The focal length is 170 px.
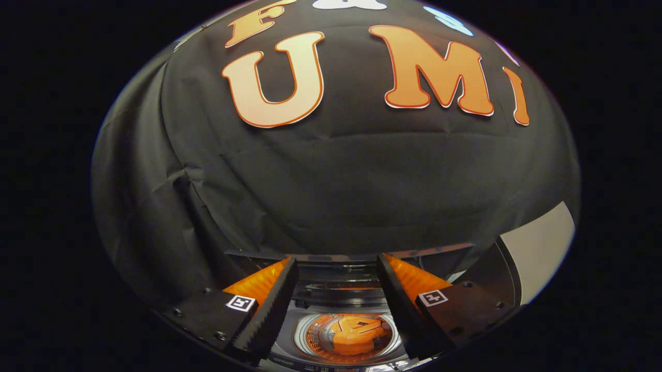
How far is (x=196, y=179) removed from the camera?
44.0 centimetres

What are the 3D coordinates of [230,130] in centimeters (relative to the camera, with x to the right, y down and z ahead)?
(-33.7, -23.0, 43.4)

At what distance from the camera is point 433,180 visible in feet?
1.479

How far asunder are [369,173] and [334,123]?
0.186m

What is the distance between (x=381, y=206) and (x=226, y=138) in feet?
1.898

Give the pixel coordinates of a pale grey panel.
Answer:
(540, 253)

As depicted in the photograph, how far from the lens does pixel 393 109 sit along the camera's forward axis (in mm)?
346

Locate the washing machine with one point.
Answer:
(310,310)

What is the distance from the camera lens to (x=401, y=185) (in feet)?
1.563

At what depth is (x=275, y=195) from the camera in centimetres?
56.5

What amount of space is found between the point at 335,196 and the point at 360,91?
0.357 m

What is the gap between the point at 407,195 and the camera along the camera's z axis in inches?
19.38

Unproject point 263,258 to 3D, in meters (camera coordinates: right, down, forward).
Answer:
(-0.094, 0.097, 0.191)

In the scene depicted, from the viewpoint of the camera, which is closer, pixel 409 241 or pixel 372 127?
pixel 372 127

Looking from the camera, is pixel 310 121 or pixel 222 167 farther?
pixel 222 167

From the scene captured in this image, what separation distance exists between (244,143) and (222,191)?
0.763 ft

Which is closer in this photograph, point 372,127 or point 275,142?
point 372,127

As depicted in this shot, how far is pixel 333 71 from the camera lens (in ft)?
0.983

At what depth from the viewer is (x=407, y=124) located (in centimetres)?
36.5
